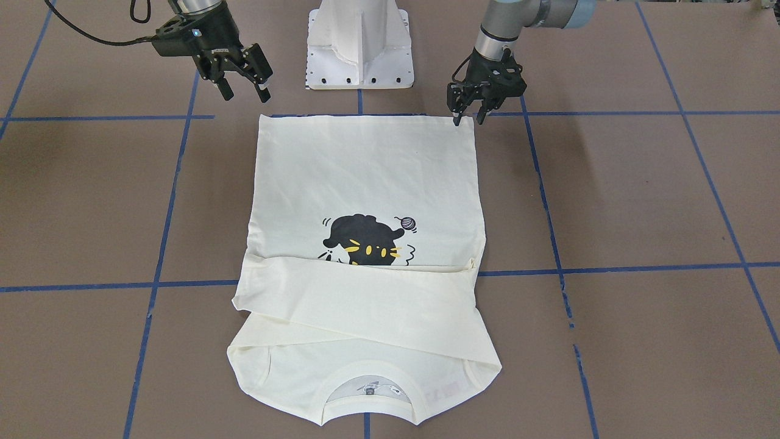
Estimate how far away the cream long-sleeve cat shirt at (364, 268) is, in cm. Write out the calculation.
Real size ≈ 65.5 cm
Edge pixels: (364, 114), (364, 423)
Size in the image = 423 - 114 = 309 px
Focal length ≈ 420 px
Depth = focal length · real size / size in the image = 420 · 65.5 / 309 = 89.0 cm
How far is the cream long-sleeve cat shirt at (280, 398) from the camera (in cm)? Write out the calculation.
Real size ≈ 18.7 cm
Edge pixels: (235, 370), (325, 425)
Size in the image = √((325 - 235)² + (425 - 370)²) = 105 px
Depth = focal length · real size / size in the image = 420 · 18.7 / 105 = 74.8 cm
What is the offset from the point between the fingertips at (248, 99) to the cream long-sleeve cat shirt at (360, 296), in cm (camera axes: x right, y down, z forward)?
21.4, 37.9, 0.9
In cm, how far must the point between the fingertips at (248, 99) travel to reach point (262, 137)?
15.2
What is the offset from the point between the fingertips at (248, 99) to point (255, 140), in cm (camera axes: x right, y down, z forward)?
-3.7, 4.9, 15.5
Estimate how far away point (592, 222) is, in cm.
91.1
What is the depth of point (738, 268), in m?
0.880
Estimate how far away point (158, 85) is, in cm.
101.1
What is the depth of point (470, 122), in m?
0.999
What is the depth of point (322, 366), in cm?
75.8
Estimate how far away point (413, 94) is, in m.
1.027
